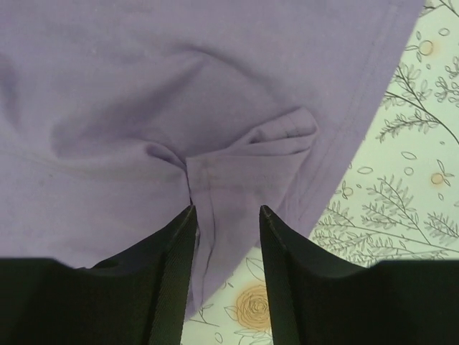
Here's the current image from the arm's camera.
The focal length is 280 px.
- Estimate the left/right move needed to align the gripper with the purple cloth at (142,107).
A) 5.6 centimetres left
B) 5.6 centimetres right
- A
- How far ahead of your fingertips is the purple cloth, counting only the way the gripper faces?
A) 7.0 centimetres
B) 13.2 centimetres
C) 3.7 centimetres
D) 1.9 centimetres
- A
